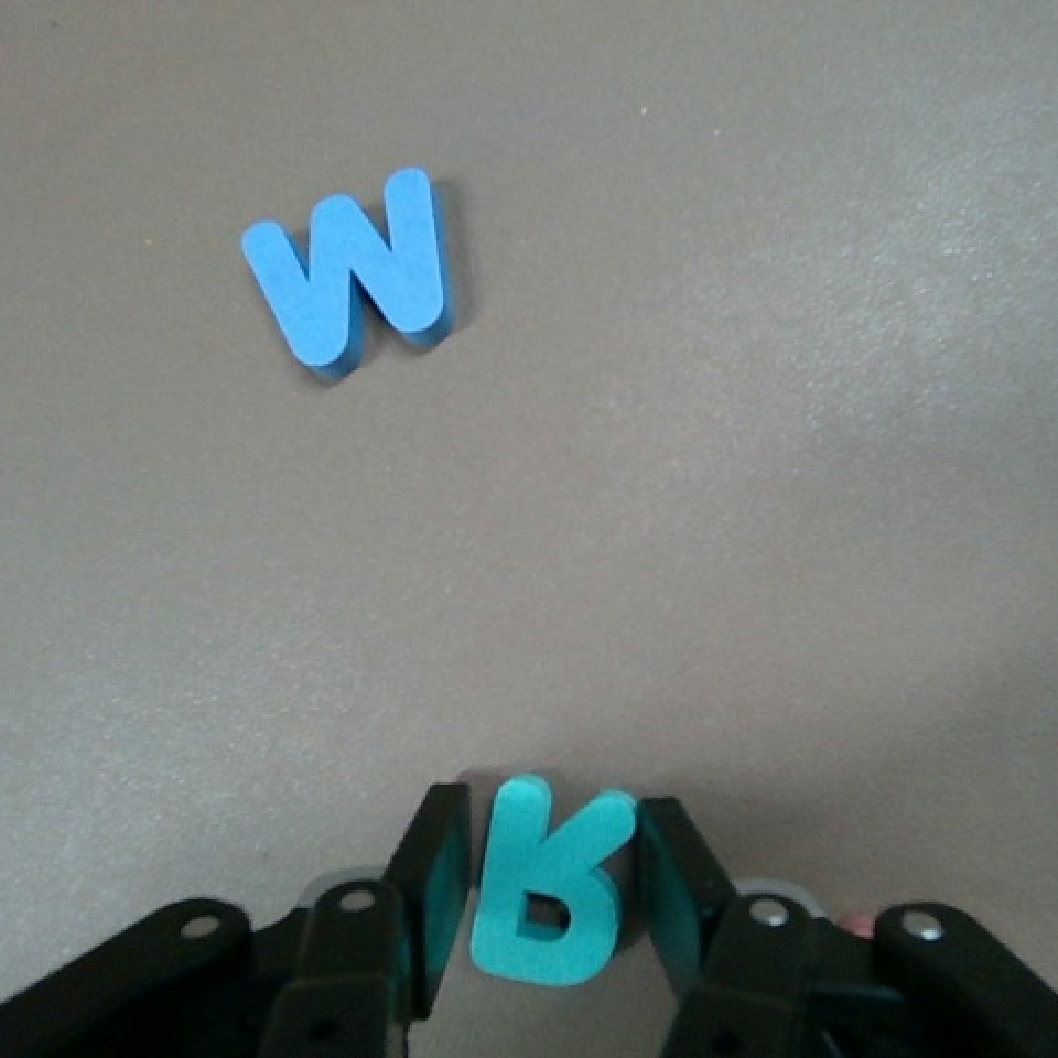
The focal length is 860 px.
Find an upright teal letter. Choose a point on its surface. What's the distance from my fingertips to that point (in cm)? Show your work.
Where the fingertips would meet: at (559, 861), depth ≈ 16.4 cm
Upright teal letter: at (545, 887), depth ≈ 14.6 cm
Ahead = object depth - fingertip depth = 14.6 - 16.4 = -1.8 cm
Right of the fingertips ≈ -0.1 cm
Down from the fingertips ≈ -0.3 cm
Distance = sqrt(ahead^2 + right^2 + down^2) = sqrt((-1.8)^2 + (-0.1)^2 + (-0.3)^2) = 1.8 cm
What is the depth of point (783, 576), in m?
0.15
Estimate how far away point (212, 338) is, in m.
0.17
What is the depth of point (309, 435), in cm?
16.5
